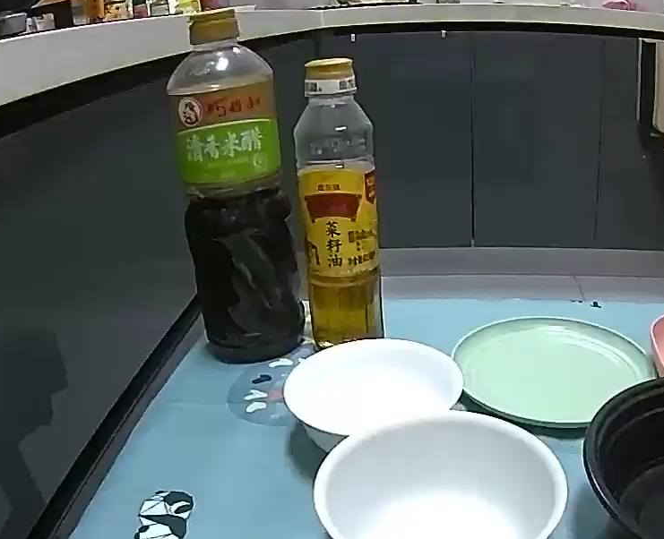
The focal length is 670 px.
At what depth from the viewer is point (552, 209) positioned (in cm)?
175.6

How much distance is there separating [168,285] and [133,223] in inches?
4.45

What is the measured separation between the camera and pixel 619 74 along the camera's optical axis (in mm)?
1576

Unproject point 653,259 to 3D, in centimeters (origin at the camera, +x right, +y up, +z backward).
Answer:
(89.1, 5.8, -174.0)

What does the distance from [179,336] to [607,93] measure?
4.272 feet

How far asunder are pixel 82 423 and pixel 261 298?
228 millimetres

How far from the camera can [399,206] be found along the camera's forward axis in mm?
1829

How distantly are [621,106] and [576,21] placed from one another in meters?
0.25

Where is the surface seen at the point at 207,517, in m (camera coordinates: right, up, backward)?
(-0.071, -0.134, -0.350)

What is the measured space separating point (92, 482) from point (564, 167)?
147.5 cm

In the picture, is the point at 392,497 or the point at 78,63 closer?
the point at 392,497

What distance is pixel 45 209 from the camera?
0.53 metres

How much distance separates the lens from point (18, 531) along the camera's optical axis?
45.9 centimetres

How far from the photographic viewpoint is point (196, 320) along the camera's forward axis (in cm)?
88.2

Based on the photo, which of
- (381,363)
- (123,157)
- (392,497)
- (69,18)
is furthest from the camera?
(69,18)

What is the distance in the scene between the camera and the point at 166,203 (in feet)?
2.59

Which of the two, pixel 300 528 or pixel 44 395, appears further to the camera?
pixel 44 395

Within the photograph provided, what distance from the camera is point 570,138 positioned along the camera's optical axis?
1.67 meters

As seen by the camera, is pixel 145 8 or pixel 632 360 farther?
pixel 145 8

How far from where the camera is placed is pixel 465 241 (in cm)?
183.6

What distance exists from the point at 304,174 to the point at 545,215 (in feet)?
4.72

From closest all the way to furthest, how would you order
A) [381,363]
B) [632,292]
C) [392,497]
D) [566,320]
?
[392,497] < [381,363] < [566,320] < [632,292]

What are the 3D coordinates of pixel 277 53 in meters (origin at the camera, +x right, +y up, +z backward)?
(-0.114, 0.437, -1.302)
